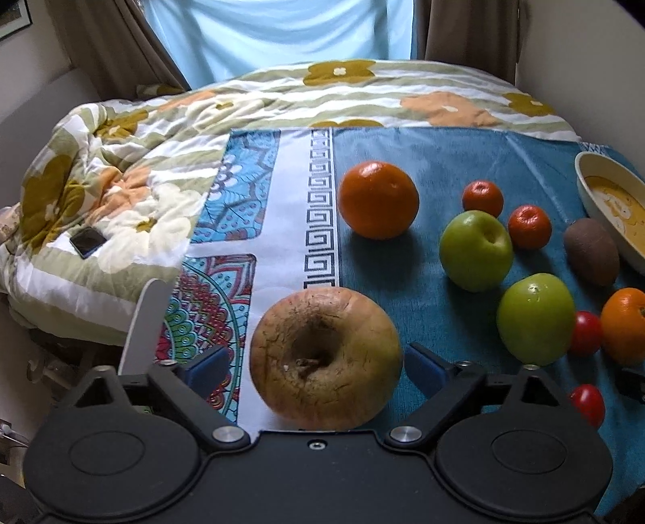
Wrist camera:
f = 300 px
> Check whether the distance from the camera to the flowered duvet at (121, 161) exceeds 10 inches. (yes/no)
yes
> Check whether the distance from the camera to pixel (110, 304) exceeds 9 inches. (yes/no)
yes
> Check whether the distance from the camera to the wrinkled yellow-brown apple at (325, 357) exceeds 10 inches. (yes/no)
no
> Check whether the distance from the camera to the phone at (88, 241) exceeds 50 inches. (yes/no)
no
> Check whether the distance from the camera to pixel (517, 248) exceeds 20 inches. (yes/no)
no
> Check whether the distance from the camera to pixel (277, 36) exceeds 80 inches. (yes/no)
no
